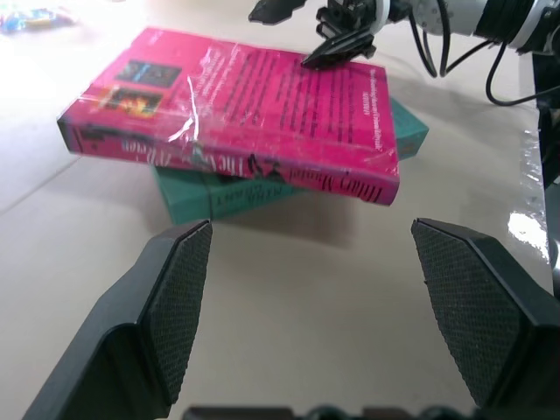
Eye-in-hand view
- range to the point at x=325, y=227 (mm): 268
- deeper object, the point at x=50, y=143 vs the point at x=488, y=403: point at x=50, y=143
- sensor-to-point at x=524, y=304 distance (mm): 61
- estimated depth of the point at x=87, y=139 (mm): 226
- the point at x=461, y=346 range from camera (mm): 78
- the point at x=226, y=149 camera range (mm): 220
